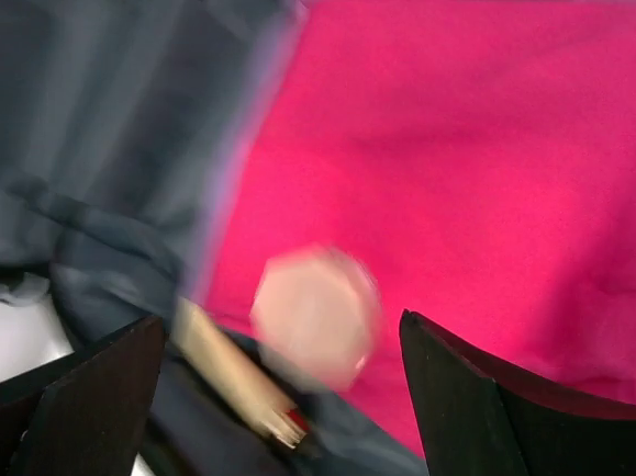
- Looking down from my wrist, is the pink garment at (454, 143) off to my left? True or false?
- False.
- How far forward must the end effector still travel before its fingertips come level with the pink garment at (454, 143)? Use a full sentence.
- For the fingertips to be even with the pink garment at (454, 143), the arm must advance 12.6 centimeters.
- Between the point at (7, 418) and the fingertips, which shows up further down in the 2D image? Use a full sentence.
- The point at (7, 418) is further down in the 2D image.
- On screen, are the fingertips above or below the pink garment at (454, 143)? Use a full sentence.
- In the camera image, the fingertips are below the pink garment at (454, 143).
